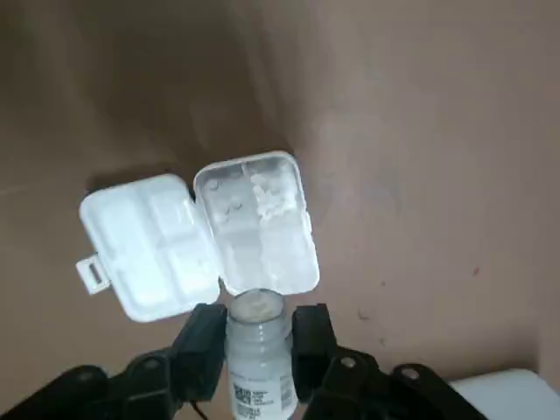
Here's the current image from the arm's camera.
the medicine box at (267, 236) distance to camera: 10 in.
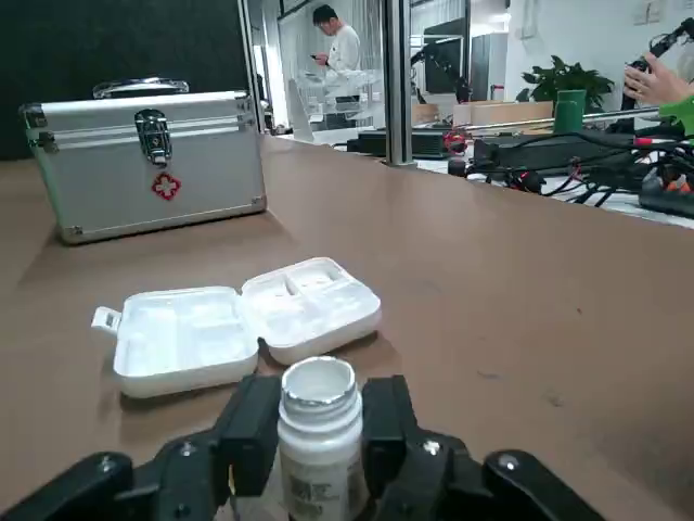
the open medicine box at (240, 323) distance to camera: 11 in.
